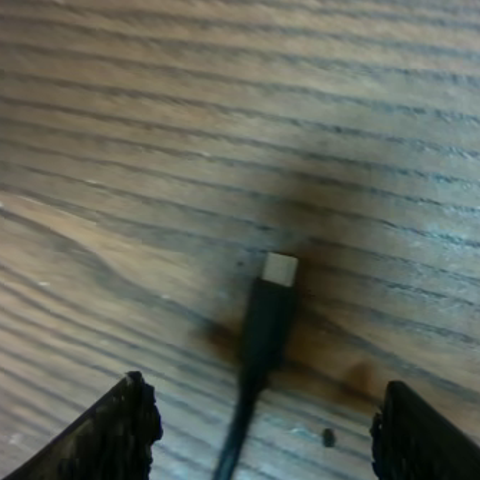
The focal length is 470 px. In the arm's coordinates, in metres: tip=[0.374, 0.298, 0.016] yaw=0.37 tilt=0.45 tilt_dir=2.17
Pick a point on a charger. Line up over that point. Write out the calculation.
Charger: at (272, 318)
Going straight down, the gripper lands at: (284, 370)
Gap right in the image ≈ -0.003 m
Gap up in the image ≈ 0.013 m
Image right, in the arm's axes = (cos(yaw), sin(yaw)) = (cos(0.37), sin(0.37)) = (0.932, 0.362)
Image up, in the arm's axes = (-sin(yaw), cos(yaw)) = (-0.362, 0.932)
Move = gap right × image right + gap up × image up = -0.003 × (0.932, 0.362) + 0.013 × (-0.362, 0.932) = (-0.008, 0.011) m
Goal = tip + move = (0.374, 0.298) + (-0.008, 0.011) = (0.366, 0.309) m
Distance to move = √((-0.008)² + 0.011²) = 0.014 m
Already lined up (within 0.02 m)? 0.014 < 0.02, so yes
